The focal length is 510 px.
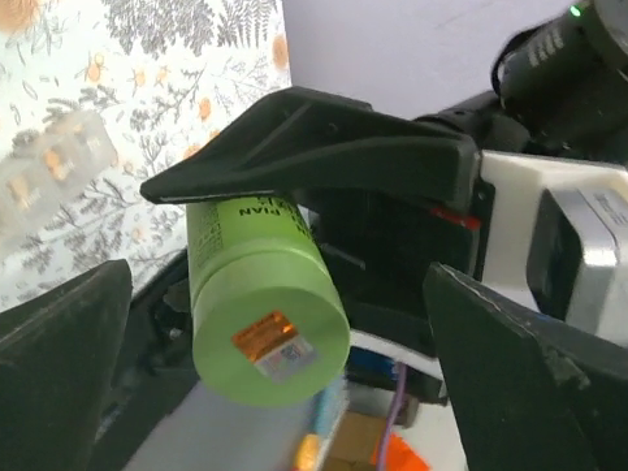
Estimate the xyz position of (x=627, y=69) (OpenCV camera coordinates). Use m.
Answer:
(0.123, -0.065, 0.204)

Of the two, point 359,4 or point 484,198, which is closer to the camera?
point 484,198

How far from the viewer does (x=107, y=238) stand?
1.231 ft

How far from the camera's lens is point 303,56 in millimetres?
652

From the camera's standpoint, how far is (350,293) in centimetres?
22.4

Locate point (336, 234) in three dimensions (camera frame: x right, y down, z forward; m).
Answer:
(0.010, -0.001, 0.248)

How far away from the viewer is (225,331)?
0.504 feet

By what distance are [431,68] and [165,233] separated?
37.5cm

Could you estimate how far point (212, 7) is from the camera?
46.3 cm

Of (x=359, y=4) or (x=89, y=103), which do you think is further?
(x=359, y=4)

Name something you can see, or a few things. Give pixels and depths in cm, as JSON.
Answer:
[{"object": "containers", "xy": [1, 208], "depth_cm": 28.1}]

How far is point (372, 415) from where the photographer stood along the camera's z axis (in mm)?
2434

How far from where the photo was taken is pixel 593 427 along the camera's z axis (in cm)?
7.4

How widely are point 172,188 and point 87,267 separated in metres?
0.205

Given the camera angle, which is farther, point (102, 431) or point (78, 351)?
point (102, 431)

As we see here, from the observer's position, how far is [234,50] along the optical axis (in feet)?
1.661

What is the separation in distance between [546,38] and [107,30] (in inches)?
11.22

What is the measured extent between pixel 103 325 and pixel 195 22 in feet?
1.263
